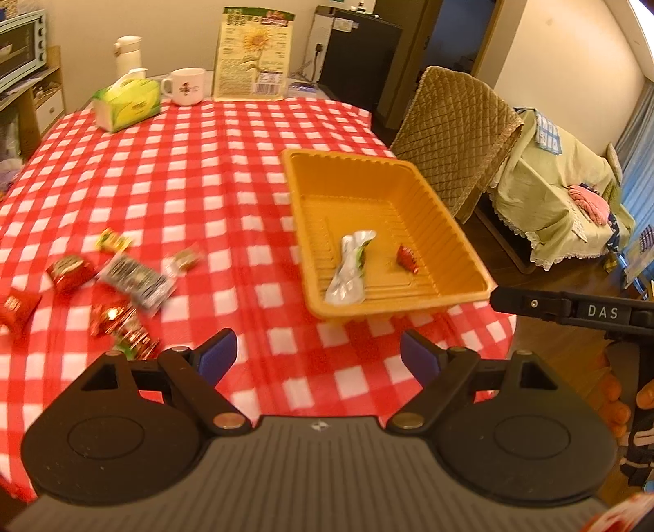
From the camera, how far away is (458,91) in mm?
844

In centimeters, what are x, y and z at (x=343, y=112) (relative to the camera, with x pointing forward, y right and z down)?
(77.0, 6.8, -40.2)

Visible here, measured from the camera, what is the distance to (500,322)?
1.197 feet

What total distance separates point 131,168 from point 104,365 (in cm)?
46.5

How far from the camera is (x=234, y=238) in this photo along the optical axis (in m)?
0.359

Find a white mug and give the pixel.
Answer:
(186,86)

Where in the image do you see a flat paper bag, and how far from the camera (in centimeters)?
(256, 55), 64.8 centimeters

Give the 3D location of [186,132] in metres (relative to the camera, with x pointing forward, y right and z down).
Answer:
(0.533, -0.265, -0.253)

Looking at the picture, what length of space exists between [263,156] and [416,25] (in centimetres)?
271.2

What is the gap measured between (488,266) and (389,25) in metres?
1.467

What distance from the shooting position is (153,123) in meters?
0.539

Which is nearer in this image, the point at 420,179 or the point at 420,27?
the point at 420,179

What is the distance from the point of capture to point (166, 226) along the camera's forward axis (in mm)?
356

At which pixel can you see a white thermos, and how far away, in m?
(127, 53), 0.495 m

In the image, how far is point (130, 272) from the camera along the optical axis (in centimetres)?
27.4

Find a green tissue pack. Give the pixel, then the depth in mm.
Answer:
(127, 102), 475 mm

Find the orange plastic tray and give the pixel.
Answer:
(302, 192)

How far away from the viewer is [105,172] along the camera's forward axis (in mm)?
403

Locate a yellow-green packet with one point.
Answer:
[115, 240]

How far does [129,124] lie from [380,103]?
2.947 meters

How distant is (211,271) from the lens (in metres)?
0.325

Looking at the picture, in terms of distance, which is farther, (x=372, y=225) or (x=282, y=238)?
(x=372, y=225)
